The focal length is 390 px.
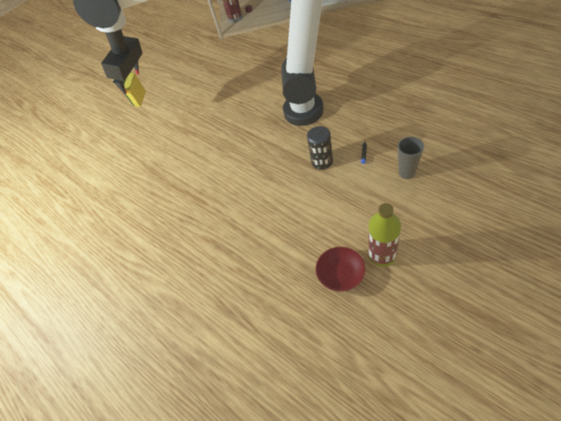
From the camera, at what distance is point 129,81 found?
45.75 inches

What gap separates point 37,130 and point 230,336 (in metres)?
1.190

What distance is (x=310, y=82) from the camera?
3.761ft

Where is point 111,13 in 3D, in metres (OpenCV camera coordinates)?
(-0.413, -0.480, 0.950)

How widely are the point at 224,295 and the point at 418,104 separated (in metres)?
0.844

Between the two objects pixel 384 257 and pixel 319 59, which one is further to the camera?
pixel 319 59

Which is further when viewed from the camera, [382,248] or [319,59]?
[319,59]

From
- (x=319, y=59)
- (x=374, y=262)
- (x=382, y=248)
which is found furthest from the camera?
(x=319, y=59)

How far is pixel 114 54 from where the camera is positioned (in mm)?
1084

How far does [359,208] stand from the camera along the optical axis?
1063 millimetres

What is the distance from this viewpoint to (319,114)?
1.264 m

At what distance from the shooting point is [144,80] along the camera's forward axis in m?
1.583

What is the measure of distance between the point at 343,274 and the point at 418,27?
104.2 cm

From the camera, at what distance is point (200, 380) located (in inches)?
34.78

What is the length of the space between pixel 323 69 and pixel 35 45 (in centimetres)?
147.7

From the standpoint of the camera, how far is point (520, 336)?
818mm

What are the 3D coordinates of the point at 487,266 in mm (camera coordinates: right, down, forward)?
(485, 131, 913)

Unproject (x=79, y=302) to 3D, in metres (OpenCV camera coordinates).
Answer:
(-0.544, 0.250, 1.054)

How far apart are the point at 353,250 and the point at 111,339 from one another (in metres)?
0.644

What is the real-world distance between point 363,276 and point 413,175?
34.3 centimetres

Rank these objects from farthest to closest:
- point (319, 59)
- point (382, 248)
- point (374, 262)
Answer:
1. point (319, 59)
2. point (374, 262)
3. point (382, 248)

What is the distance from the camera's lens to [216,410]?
33.16 inches
